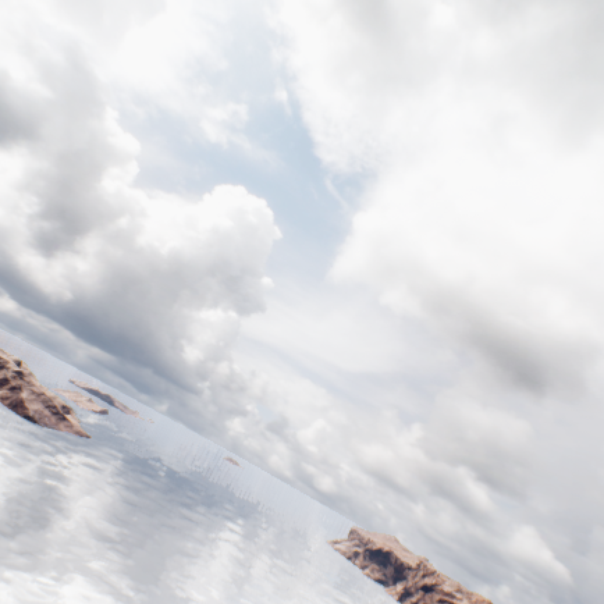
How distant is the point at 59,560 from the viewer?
56.3 meters

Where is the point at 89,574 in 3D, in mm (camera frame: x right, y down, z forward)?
(-27689, 35345, 57226)

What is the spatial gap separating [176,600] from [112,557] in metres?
11.4

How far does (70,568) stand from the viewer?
55791mm

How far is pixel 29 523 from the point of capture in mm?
61550

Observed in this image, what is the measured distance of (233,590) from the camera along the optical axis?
79702mm

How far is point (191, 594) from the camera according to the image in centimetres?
6824

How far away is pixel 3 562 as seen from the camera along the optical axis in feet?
160

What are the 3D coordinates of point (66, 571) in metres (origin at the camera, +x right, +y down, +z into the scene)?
(-29.39, 33.43, 54.57)

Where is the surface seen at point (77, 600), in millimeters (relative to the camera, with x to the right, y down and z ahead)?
(-25535, 33776, 49841)

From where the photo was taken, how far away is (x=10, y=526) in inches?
2272

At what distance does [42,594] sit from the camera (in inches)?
1861

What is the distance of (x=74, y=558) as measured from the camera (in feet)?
193
